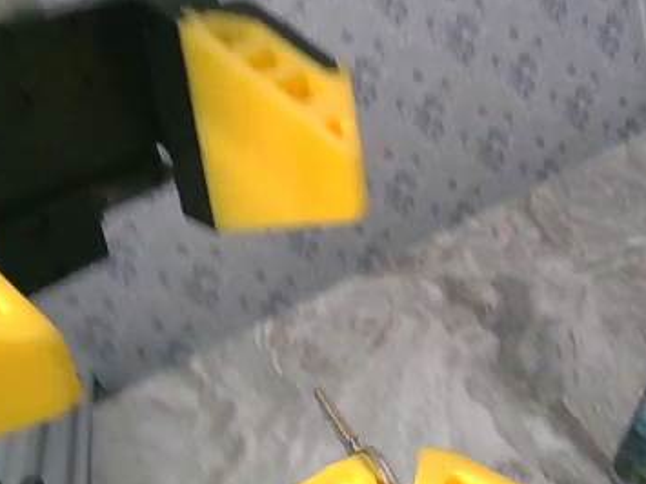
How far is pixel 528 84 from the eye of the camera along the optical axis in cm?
76.6

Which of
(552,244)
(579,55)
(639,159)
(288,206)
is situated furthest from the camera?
(579,55)

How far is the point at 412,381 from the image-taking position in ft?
1.792

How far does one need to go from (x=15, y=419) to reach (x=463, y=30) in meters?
0.687

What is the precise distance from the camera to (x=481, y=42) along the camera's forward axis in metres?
0.734

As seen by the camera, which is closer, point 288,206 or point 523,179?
point 288,206

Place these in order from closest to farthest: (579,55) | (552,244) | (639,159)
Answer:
(552,244)
(639,159)
(579,55)

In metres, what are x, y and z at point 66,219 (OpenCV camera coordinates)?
(-0.065, -0.006, 0.188)

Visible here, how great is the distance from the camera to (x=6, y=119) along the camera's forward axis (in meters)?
0.170

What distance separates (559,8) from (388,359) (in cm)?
43.5

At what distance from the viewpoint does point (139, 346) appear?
0.755 metres

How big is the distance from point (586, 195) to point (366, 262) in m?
0.248

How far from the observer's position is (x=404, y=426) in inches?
19.97

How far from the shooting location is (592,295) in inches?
21.69

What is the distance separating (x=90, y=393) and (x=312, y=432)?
0.280m

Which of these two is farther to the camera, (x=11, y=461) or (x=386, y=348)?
(x=11, y=461)

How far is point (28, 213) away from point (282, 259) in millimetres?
584

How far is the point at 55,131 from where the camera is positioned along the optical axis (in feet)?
0.593

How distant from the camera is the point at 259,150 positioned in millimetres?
170

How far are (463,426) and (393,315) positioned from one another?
0.161m

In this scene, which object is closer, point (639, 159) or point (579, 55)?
point (639, 159)

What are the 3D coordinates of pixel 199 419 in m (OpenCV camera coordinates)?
(-0.103, 0.149, 0.610)

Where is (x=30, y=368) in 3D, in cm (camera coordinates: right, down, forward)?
(-4.3, 1.8, 10.8)
